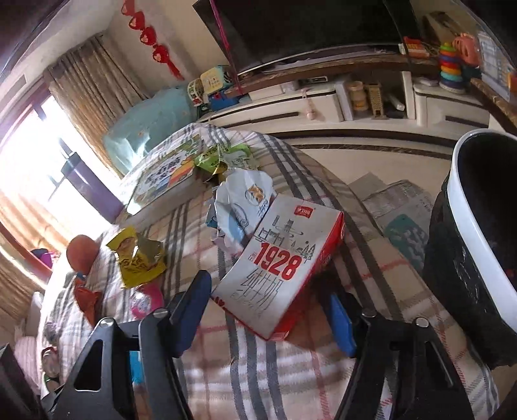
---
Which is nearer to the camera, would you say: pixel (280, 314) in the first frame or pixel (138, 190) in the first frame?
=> pixel (280, 314) in the first frame
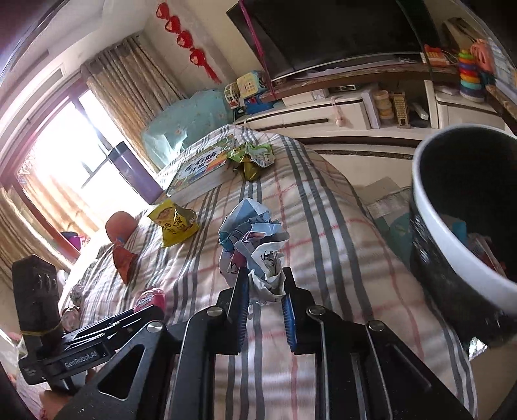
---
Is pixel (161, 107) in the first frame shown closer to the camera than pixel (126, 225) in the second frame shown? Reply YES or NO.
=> NO
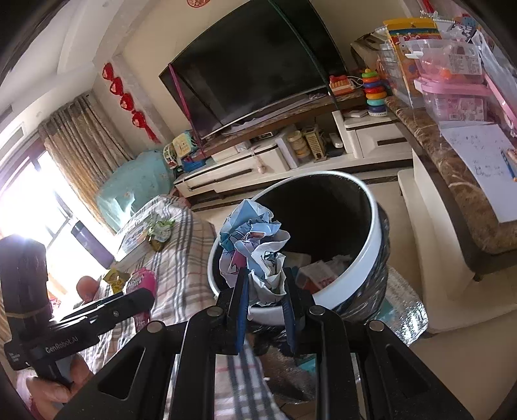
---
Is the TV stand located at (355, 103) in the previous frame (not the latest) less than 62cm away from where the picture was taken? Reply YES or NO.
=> NO
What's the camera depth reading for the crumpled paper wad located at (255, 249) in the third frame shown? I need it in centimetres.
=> 11.7cm
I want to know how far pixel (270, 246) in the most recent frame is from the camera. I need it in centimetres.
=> 11.8cm
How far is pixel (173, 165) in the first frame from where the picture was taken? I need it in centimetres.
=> 31.5cm
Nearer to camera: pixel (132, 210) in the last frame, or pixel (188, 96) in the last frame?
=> pixel (188, 96) in the last frame
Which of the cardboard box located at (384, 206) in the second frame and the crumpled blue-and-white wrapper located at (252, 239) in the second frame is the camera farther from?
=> the cardboard box
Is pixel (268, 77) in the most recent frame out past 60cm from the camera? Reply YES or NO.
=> YES
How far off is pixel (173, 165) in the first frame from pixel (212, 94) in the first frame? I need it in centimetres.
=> 129.6cm
